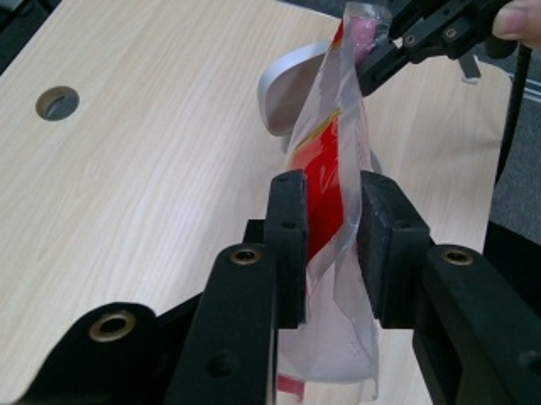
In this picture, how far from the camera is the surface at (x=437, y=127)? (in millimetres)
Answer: Its depth is about 425 mm.
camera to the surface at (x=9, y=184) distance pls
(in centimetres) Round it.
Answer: I'd estimate 42 cm.
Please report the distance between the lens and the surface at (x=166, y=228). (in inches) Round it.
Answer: It's about 16 in away.
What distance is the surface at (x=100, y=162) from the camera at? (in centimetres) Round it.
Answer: It's 43 cm away.
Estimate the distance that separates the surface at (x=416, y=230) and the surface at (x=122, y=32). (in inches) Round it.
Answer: Approximately 21 in.
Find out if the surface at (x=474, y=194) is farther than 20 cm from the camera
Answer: yes
